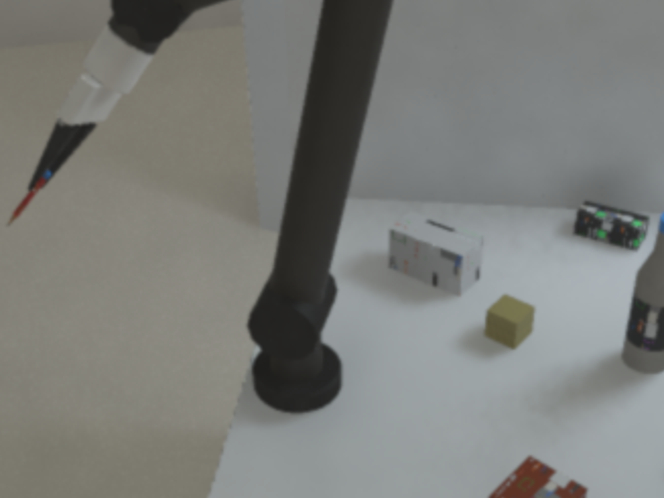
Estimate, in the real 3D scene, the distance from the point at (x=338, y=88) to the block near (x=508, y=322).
The distance is about 0.51 m.

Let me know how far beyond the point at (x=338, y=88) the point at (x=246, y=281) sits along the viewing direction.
1.56 m behind.

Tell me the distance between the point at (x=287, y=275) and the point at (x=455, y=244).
About 0.37 m.

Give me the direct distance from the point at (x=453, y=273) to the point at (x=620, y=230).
~0.29 m

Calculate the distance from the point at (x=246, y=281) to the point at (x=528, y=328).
Looks like 1.28 m.

